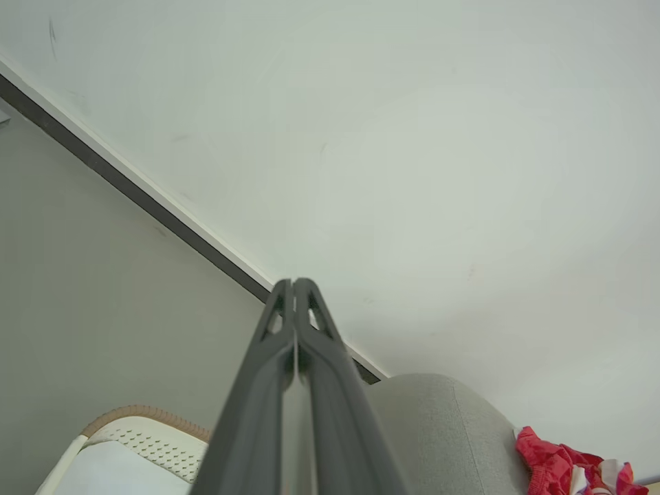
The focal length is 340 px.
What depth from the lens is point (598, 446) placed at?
1.202m

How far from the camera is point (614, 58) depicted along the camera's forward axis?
0.565m

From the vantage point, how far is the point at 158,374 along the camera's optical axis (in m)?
0.525

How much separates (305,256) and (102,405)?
0.486 m

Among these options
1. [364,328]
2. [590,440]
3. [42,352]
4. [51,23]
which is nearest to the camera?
[42,352]

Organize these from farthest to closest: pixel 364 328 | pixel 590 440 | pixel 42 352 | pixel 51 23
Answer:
pixel 590 440
pixel 364 328
pixel 51 23
pixel 42 352

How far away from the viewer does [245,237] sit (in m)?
0.750

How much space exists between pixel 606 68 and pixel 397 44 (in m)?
0.332

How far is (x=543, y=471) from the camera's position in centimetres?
52.8

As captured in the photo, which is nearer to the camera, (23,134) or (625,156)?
(23,134)

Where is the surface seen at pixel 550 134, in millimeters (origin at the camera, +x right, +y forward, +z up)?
(380, 632, 196)

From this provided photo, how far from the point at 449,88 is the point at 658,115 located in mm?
359

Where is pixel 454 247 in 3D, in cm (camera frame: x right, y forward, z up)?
(26.6, 76.1, -0.2)

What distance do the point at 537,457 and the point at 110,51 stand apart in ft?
3.249

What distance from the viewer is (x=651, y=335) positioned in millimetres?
895

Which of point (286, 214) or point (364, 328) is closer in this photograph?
point (286, 214)

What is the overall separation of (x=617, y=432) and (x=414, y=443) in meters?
1.030

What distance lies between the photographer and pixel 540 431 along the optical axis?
1147 millimetres

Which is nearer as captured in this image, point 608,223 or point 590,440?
point 608,223

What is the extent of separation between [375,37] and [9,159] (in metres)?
0.654

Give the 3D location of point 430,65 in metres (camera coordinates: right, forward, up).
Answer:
(0.160, 0.570, 0.292)

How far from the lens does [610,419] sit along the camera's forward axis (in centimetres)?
110.6

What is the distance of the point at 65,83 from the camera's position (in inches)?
22.16
